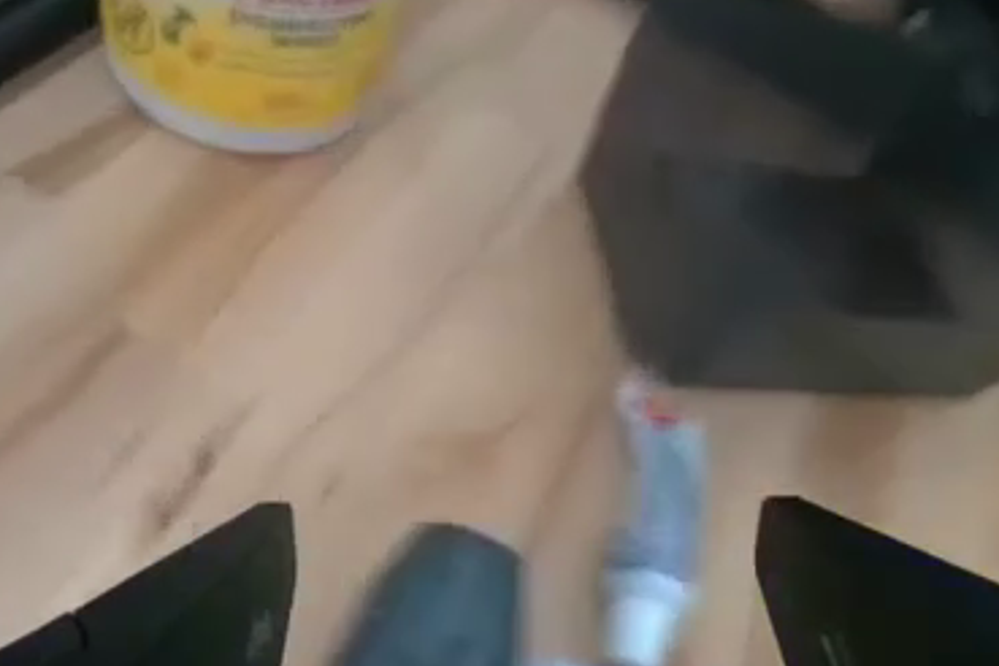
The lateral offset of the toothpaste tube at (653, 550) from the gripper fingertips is 52 mm right.
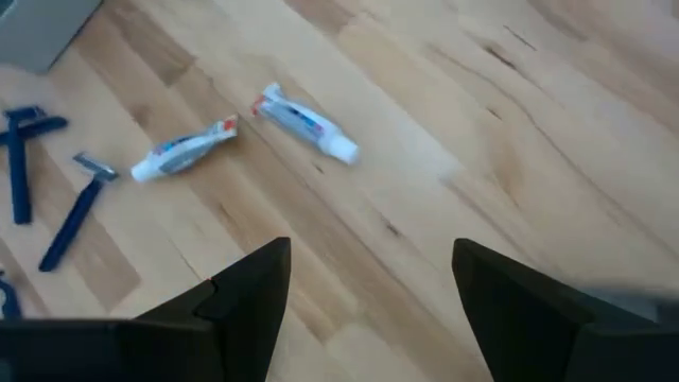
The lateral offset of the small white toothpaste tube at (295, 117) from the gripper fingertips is 48 mm left.
